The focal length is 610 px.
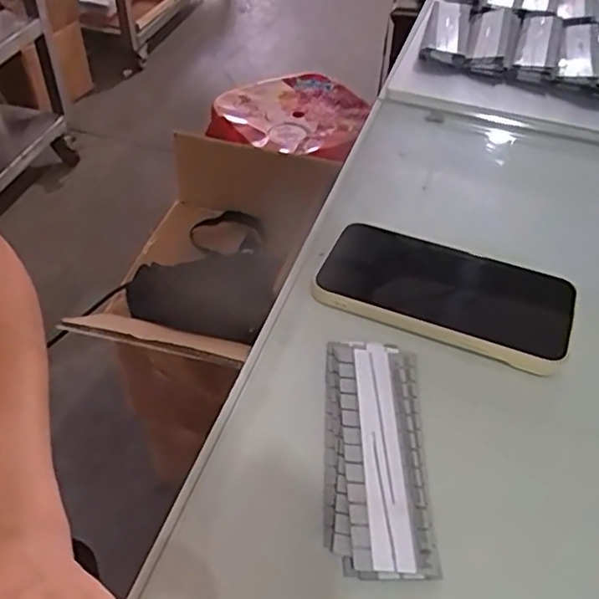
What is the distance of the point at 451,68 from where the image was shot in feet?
1.986

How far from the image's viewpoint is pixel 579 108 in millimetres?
578

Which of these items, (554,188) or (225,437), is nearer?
(225,437)

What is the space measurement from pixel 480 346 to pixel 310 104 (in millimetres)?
955

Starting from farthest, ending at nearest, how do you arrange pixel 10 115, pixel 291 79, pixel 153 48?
pixel 153 48, pixel 10 115, pixel 291 79

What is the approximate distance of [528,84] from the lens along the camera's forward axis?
593 mm

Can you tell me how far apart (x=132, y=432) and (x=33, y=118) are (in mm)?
1195

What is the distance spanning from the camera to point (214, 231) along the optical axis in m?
0.946

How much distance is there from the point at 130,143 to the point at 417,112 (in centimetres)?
167.9

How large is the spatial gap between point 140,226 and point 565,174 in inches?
60.86

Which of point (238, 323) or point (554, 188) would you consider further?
point (238, 323)

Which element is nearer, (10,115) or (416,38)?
(416,38)

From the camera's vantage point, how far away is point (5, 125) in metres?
1.864

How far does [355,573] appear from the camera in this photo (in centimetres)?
28.1

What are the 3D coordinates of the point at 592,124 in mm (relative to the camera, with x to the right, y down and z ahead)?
(268, -160, 561)

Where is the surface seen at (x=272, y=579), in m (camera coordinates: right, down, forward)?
(-0.013, 0.129, 0.283)

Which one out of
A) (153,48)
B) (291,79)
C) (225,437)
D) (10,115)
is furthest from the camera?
(153,48)

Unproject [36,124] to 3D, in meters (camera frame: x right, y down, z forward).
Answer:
(-0.786, -0.524, 1.835)

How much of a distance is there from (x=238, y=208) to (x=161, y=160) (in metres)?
1.196

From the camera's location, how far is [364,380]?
1.130 feet

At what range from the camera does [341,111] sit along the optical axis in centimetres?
117.9

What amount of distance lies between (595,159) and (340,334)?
0.319 meters

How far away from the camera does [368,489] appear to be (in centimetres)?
29.9
